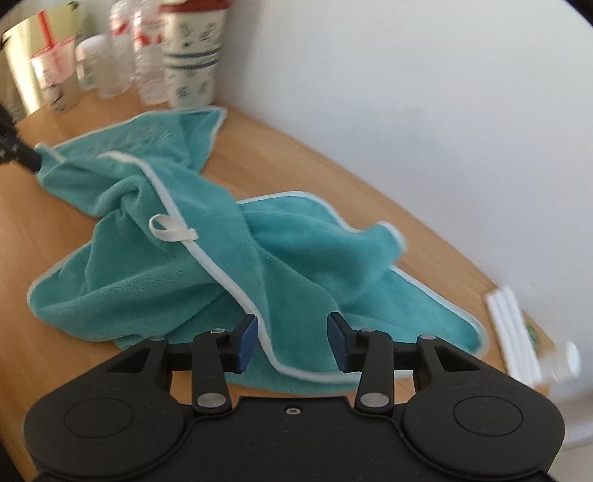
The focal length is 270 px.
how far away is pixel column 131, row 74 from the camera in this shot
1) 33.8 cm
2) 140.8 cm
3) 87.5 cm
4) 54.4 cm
1) 33.8 cm
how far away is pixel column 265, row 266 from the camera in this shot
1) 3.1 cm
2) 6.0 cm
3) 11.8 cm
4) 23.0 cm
4) 23.0 cm
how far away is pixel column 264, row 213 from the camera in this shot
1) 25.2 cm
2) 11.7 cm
1) 25.2 cm
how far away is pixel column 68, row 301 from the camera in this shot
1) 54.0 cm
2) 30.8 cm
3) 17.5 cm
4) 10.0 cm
3) 17.5 cm
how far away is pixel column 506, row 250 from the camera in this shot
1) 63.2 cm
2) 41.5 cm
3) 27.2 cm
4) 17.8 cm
3) 27.2 cm
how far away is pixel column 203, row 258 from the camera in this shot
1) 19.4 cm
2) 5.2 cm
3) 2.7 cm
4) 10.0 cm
1) 19.4 cm
